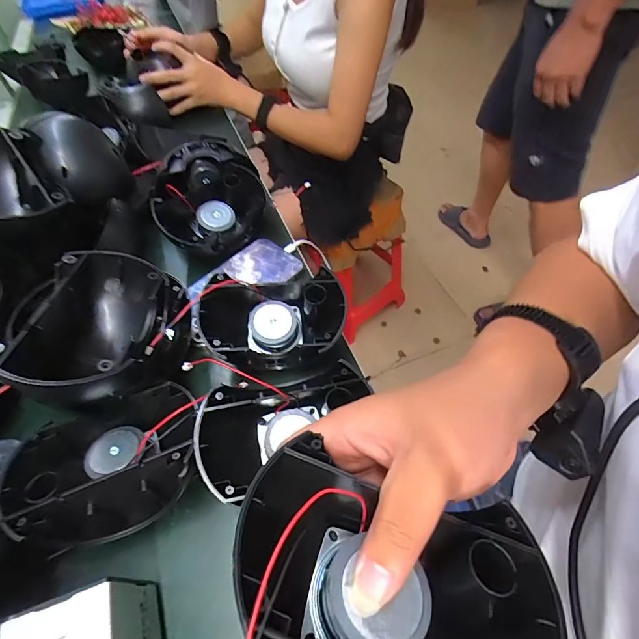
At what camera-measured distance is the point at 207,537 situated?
296mm

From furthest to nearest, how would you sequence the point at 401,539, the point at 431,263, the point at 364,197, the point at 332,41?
the point at 431,263 > the point at 364,197 > the point at 332,41 > the point at 401,539

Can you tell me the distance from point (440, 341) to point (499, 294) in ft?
0.930

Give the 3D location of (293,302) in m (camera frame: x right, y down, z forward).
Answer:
(-0.027, -0.018, 0.392)

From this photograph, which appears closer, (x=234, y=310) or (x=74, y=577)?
(x=74, y=577)

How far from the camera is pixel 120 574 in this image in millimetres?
280

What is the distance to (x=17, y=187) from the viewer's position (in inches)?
14.46

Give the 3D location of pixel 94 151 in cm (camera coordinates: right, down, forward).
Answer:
(-25.6, -19.2, 42.5)

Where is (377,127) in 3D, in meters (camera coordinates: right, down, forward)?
(0.116, -0.389, 0.754)

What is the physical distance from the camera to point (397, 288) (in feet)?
4.164

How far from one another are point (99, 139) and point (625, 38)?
3.041 ft

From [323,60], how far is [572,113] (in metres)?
0.724

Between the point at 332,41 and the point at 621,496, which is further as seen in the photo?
the point at 332,41

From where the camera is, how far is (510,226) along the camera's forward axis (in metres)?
1.383

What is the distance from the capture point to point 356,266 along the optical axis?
52.32 inches

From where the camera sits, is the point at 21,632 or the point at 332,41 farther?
the point at 332,41

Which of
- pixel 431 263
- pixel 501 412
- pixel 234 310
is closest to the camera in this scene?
pixel 501 412

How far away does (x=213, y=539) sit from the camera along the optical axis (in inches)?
11.65

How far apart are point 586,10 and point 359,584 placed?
0.870 metres

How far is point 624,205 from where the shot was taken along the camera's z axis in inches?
10.30

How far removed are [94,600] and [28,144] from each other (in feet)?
1.364

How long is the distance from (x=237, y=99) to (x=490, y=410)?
693mm

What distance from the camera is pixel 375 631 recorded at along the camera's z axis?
0.148m
